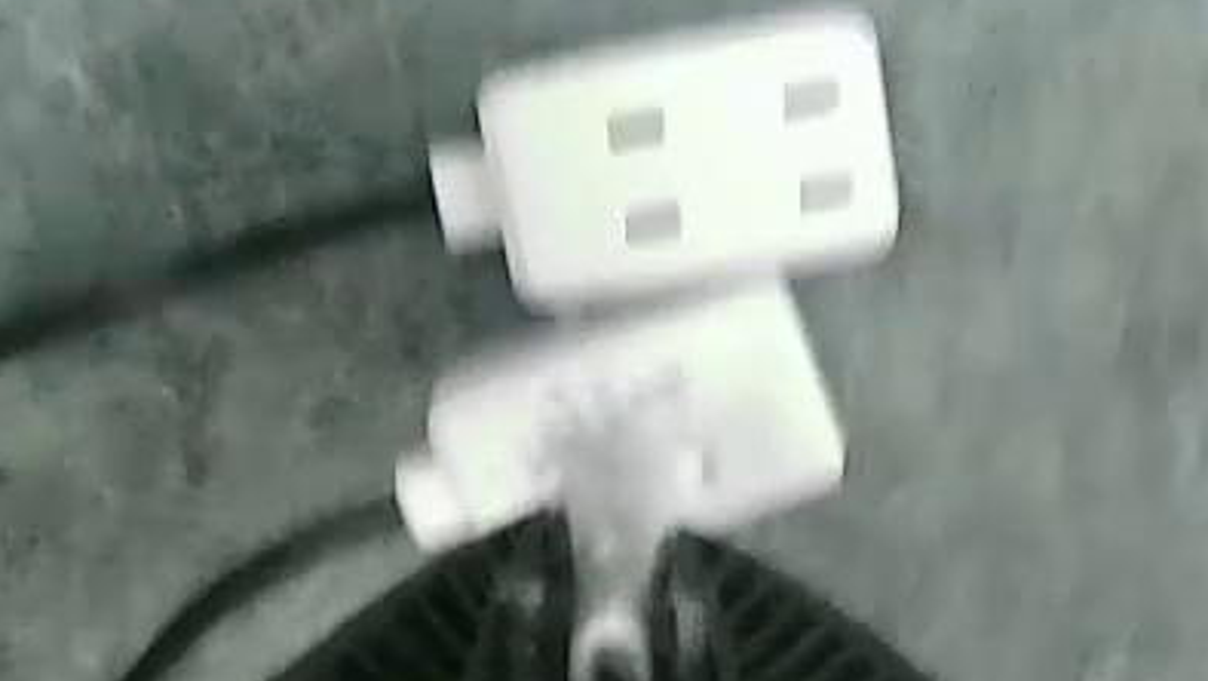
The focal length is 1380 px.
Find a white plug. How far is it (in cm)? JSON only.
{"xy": [715, 154], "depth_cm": 17.2}
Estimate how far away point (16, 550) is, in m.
0.195
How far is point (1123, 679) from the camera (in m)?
0.222
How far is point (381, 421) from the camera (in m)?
0.197
